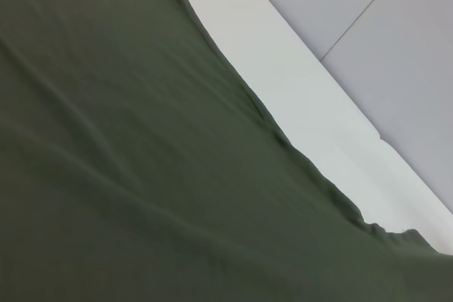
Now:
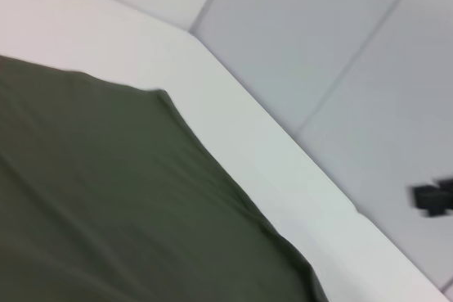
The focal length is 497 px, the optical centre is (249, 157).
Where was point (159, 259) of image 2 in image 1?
[160, 153]
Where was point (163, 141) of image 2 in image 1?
[174, 37]
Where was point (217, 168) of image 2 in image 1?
[233, 73]
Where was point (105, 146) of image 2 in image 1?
[108, 31]
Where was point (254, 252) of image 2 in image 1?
[267, 161]
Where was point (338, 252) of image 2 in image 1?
[357, 174]
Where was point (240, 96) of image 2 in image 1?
[263, 7]
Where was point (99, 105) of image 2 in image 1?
out of view
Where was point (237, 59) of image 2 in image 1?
out of view
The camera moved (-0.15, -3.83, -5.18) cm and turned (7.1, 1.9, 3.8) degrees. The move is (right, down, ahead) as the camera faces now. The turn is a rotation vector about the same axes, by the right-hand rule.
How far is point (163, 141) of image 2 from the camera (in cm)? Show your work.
Match in image 1: (174, 37)
Lens distortion: small
Corrected for the turn = (174, 37) rotated by (-7.1, -1.9, -3.8) degrees = (153, 106)
Disparity in y = 106 − 141 = -35 px
Pixels from centre = 106 − 157 = -51 px
Depth = (focal length × move down − pixels from centre × move ahead) ÷ disparity = (497 × (-3.83) − (-51) × (-5.18)) ÷ (-35) = (-1903.51 − 264.18) ÷ (-35) = -2167.69 ÷ (-35) = 61.9 cm
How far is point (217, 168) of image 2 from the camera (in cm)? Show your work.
Match in image 1: (233, 73)
Lens distortion: small
Corrected for the turn = (233, 73) rotated by (-7.1, -1.9, -3.8) degrees = (213, 137)
Disparity in y = 137 − 168 = -31 px
Pixels from centre = 137 − 157 = -20 px
Depth = (focal length × move down − pixels from centre × move ahead) ÷ disparity = (497 × (-3.83) − (-20) × (-5.18)) ÷ (-31) = (-1903.51 − 103.6) ÷ (-31) = -2007.11 ÷ (-31) = 64.7 cm
